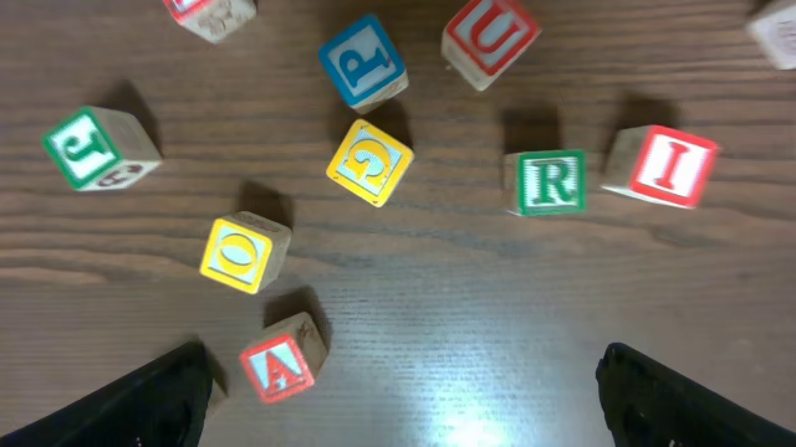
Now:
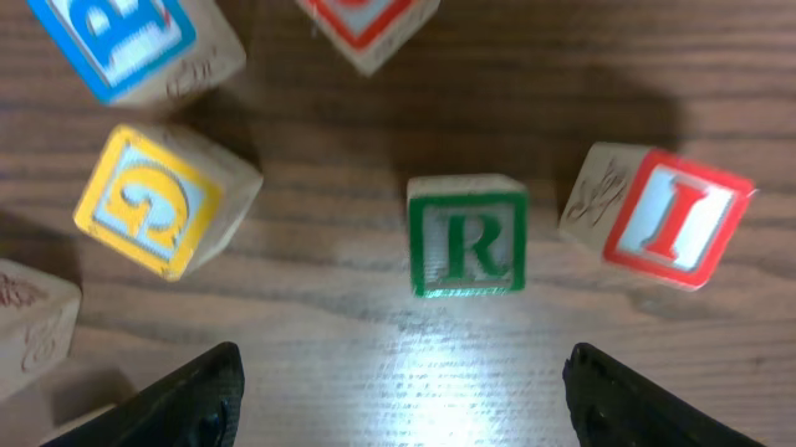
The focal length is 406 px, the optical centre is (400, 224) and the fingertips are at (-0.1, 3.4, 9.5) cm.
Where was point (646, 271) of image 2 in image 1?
[656, 197]
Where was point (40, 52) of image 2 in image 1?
[286, 84]
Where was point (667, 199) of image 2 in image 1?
[666, 153]
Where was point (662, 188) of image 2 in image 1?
[662, 147]
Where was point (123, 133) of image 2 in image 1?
[360, 123]
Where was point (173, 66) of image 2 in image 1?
[388, 85]
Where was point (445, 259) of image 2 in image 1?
[537, 191]
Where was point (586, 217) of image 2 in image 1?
[619, 172]
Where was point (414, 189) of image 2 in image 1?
[513, 156]
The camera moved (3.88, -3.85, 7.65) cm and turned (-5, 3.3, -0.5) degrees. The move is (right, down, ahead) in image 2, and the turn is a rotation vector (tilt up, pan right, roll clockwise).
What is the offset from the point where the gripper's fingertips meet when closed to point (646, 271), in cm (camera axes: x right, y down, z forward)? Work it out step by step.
Same point in image 1: (656, 197)
Lens distortion: small
Corrected for the turn = (656, 197) rotated by (5, -3.3, 0.5) degrees = (627, 165)
Shift in y = 165 - 271 = -106 px
Pixels from centre = 165 - 224 = -59 px
Depth = (focal length · move down - pixels from centre · move ahead) / shift = (406 · (-3.85) - (-59) · 7.65) / (-106) = (-1563.1 - (-451.35)) / (-106) = -1111.75 / (-106) = 10.5 cm
Right of the camera = (x - centre x) · depth / focal length = (646 - 400) · 10.5 / 406 = 6.4 cm
Down from the camera = (y - centre y) · depth / focal length = (271 - 224) · 10.5 / 406 = 1.2 cm
Offset = (right, down, depth) - fingertips = (6.4, 1.2, 10.5) - (-0.1, 3.4, 9.5) = (6.5, -2.2, 1.0) cm
Would the fingertips close on that exact spot? no
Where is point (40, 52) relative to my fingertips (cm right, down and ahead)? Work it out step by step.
Same point in image 1: (286, 84)
Lens distortion: small
Corrected for the turn = (286, 84) rotated by (5, -3.3, 0.5) degrees = (257, 39)
Shift in x = 257 - 40 = 217 px
Pixels from centre = 257 - 400 = -143 px
Depth = (focal length · move right - pixels from centre · move ahead) / shift = (406 · 3.88 - (-143) · 7.65) / 217 = (1575.28 - (-1093.95)) / 217 = 2669.23 / 217 = 12.3 cm
Right of the camera ≈ -11.1 cm
Down from the camera ≈ -5.3 cm
Offset = (right, down, depth) - fingertips = (-11.1, -5.3, 12.3) - (-0.1, 3.4, 9.5) = (-11.0, -8.7, 2.8) cm
Would the fingertips close on that exact spot? no
